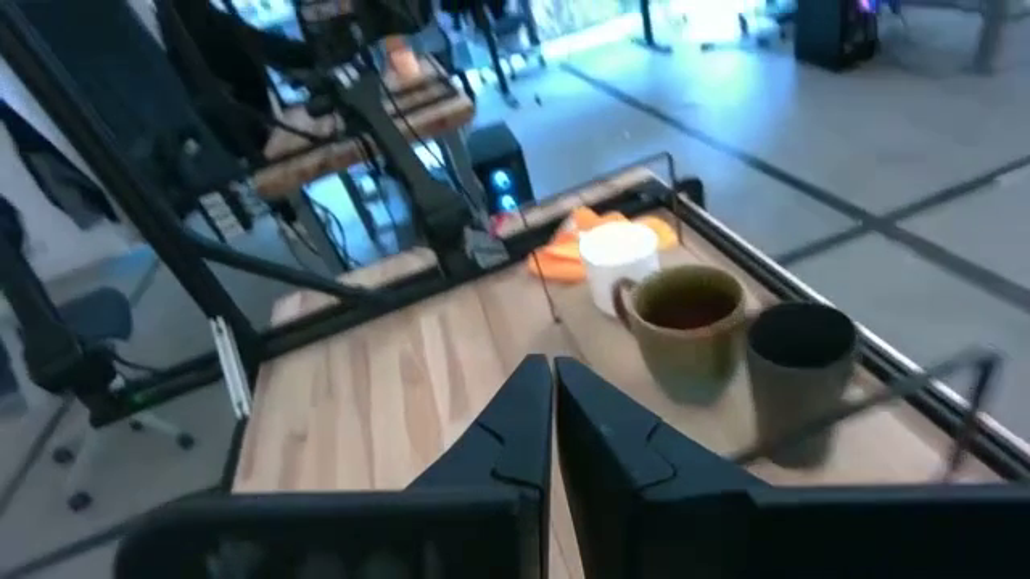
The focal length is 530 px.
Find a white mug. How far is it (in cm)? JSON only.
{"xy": [617, 243], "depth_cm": 60.6}
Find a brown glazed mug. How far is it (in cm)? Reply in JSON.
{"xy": [681, 312], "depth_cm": 52.1}
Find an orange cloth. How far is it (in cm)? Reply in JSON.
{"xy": [556, 262], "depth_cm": 81.5}
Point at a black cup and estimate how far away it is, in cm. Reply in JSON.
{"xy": [802, 336], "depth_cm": 40.2}
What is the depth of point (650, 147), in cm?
301.0
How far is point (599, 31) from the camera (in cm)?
460.9
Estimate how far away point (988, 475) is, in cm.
42.4
